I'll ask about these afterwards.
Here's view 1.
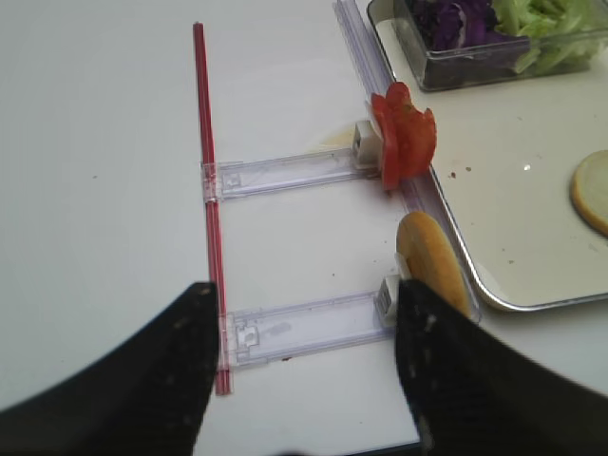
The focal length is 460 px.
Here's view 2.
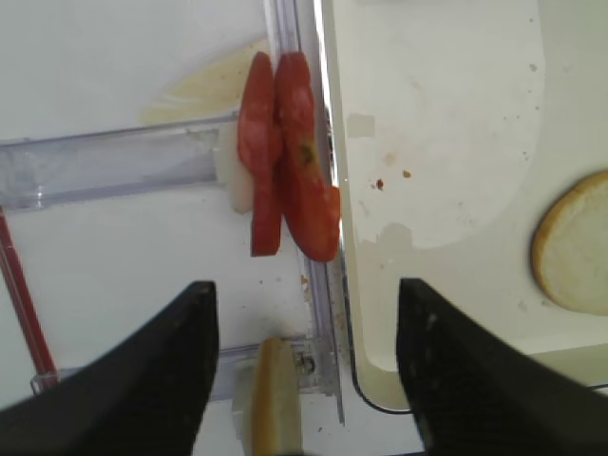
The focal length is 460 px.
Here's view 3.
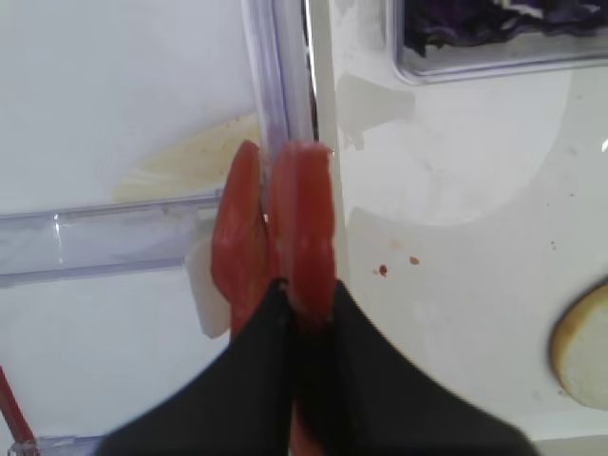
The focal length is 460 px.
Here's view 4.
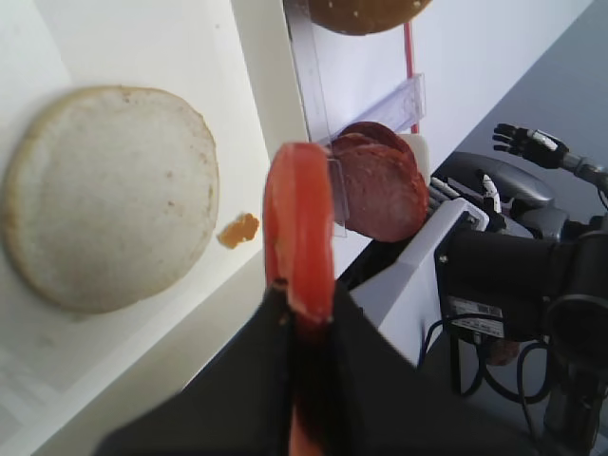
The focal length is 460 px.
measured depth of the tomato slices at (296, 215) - 9.3 centimeters
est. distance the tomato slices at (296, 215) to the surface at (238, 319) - 15.5 centimeters
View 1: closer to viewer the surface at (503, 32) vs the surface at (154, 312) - the surface at (154, 312)
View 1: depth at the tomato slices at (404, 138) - 36.6 centimeters
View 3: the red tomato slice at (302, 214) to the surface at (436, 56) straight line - 9.3 centimeters
